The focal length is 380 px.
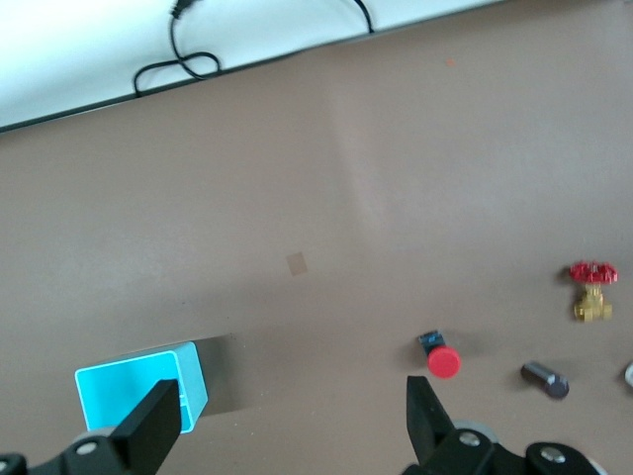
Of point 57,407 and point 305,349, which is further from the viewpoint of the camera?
point 57,407

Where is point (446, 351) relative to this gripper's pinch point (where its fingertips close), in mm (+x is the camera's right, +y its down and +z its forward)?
(161, 68, 288)

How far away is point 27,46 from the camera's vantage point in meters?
0.54

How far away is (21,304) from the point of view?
58.0 cm

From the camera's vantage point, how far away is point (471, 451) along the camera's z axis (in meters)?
0.10

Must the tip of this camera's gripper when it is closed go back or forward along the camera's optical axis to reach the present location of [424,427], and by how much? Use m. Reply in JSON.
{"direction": "back", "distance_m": 0.044}

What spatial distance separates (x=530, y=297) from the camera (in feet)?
1.68

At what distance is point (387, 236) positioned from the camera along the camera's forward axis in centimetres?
52.6

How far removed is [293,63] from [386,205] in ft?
0.77

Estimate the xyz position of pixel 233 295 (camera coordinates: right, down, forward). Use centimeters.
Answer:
(-12.3, 7.7, 54.9)

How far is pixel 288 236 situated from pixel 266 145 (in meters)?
0.13

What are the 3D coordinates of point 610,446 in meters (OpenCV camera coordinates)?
(0.388, 0.273, 0.508)

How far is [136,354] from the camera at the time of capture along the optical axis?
0.54 meters

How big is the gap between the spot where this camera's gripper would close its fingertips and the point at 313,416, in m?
0.42

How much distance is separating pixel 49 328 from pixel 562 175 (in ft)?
2.51

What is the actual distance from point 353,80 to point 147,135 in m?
0.30

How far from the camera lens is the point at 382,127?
0.52 m

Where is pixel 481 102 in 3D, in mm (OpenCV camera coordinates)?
(215, -185, 507)

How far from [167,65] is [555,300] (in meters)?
0.63

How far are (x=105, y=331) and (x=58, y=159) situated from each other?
265 mm

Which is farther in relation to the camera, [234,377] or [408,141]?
[234,377]

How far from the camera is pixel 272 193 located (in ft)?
1.77

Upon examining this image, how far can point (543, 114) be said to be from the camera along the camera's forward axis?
19.70 inches

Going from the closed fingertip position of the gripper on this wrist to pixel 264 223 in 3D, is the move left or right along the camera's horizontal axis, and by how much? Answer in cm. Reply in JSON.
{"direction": "left", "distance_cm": 6.7}
